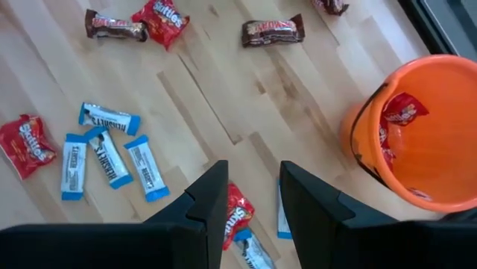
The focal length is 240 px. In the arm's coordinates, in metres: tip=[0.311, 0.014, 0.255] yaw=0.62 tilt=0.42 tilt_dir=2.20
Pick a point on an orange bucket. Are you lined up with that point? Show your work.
Orange bucket: at (417, 128)
Going straight down, the gripper lands at: (245, 154)
Gap right in the image: about 0.256 m
Gap up in the image: about 0.042 m
Image right, in the arm's axes = (cos(yaw), sin(yaw)) = (cos(0.62), sin(0.62)) = (0.814, 0.581)
Image up, in the arm's axes = (-sin(yaw), cos(yaw)) = (-0.581, 0.814)
Move = gap right * image right + gap up * image up = 0.256 * (0.814, 0.581) + 0.042 * (-0.581, 0.814) = (0.184, 0.183) m
Goal = tip + move = (0.311, 0.014) + (0.184, 0.183) = (0.495, 0.197) m
Distance to move = sqrt(0.184^2 + 0.183^2) = 0.260 m
Lined up (within 0.02 m)? 0.260 >= 0.02, so no
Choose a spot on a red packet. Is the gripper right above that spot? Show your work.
Red packet: at (238, 213)
Going straight down, the gripper lands at: (245, 154)
Gap right in the image: about -0.010 m
Gap up in the image: about -0.083 m
Image right, in the arm's axes = (cos(yaw), sin(yaw)) = (cos(0.62), sin(0.62)) = (0.814, 0.581)
Image up, in the arm's axes = (-sin(yaw), cos(yaw)) = (-0.581, 0.814)
Move = gap right * image right + gap up * image up = -0.010 * (0.814, 0.581) + (-0.083) * (-0.581, 0.814) = (0.040, -0.073) m
Goal = tip + move = (0.311, 0.014) + (0.040, -0.073) = (0.351, -0.059) m
Distance to move = sqrt(0.040^2 + (-0.073)^2) = 0.083 m
Lined up (within 0.02 m)? 0.083 >= 0.02, so no
